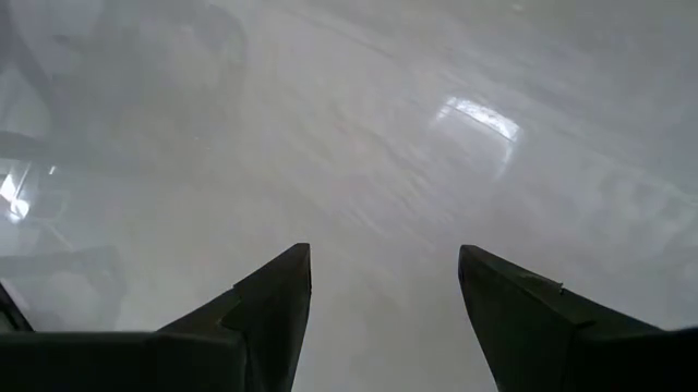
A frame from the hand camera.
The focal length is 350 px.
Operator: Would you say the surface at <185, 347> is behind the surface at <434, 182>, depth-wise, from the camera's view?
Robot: no
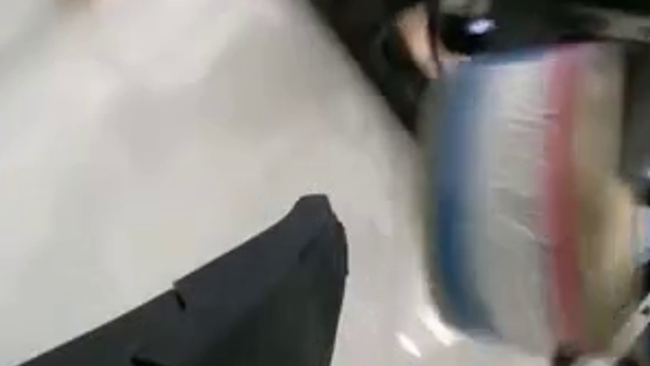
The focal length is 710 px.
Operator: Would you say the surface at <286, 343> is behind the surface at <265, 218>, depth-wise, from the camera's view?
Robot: no
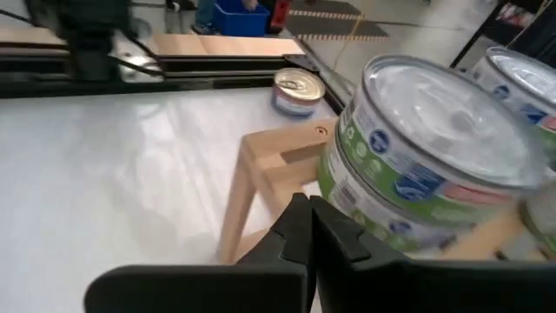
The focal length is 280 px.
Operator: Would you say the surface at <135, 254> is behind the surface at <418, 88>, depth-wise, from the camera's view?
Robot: yes
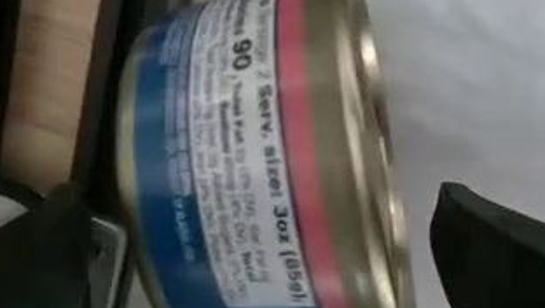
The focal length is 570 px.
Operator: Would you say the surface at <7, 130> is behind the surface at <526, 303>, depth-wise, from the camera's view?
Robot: yes
